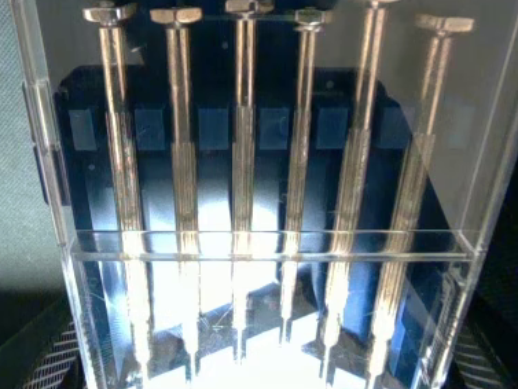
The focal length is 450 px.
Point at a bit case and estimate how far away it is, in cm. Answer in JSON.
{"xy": [280, 99], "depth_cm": 6.6}
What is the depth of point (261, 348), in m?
0.08
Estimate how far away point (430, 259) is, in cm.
7.3
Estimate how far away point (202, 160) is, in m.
0.07
